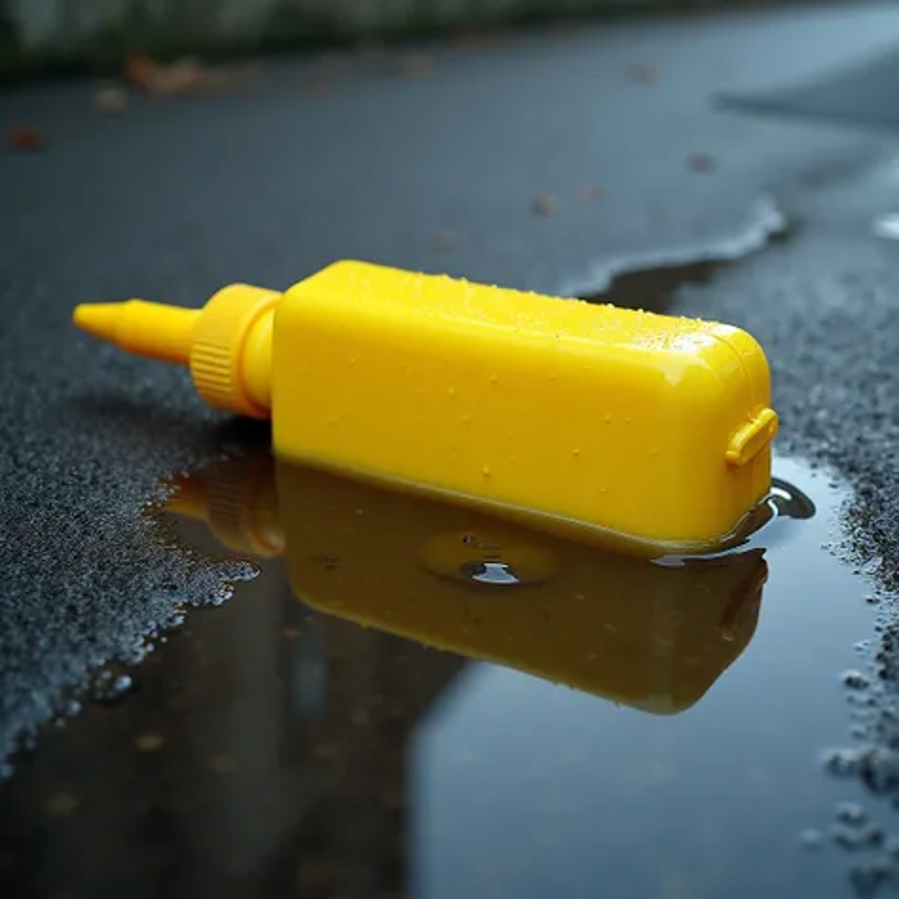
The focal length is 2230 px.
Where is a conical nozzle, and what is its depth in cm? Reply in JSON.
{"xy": [200, 342], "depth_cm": 52.6}
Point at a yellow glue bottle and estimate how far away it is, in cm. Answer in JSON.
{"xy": [484, 393], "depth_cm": 48.0}
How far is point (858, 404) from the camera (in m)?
0.560
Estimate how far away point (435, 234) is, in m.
0.714
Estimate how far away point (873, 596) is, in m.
0.465
